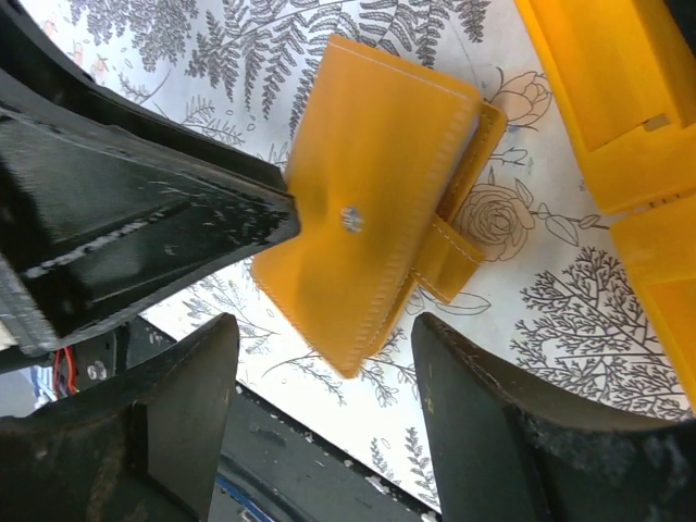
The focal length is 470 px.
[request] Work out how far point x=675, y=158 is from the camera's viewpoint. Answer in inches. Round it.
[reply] 3
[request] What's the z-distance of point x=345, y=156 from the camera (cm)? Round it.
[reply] 16
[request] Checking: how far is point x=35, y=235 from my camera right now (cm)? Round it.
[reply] 13
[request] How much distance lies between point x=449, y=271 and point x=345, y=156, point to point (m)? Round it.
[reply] 0.05
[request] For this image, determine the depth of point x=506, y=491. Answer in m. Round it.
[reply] 0.07
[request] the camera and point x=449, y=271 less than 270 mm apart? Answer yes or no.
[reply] Yes
